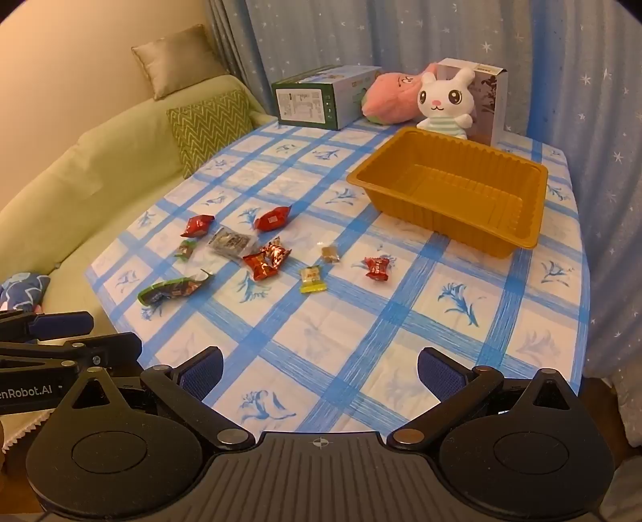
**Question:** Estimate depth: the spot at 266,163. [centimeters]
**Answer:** Approx. 62.6 cm.

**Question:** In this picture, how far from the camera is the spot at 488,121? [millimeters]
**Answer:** Approx. 489 mm.

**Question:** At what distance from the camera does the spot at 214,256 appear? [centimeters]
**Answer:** Approx. 45.0 cm.

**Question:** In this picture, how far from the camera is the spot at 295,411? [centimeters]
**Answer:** Approx. 27.9 cm.

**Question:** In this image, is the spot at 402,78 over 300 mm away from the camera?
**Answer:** Yep.

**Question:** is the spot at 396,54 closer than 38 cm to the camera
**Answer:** Nope.

